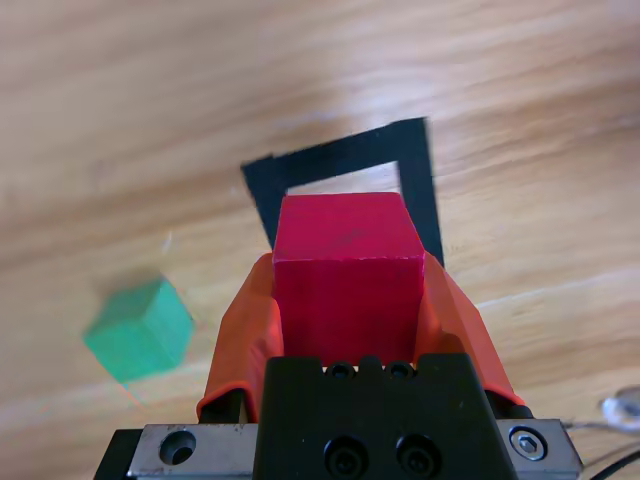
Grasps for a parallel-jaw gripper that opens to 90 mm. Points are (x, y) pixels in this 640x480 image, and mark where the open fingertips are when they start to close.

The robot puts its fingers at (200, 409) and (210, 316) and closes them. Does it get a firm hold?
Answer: No

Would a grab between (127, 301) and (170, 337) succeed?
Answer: No

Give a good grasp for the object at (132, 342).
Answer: [[104, 284], [189, 352]]

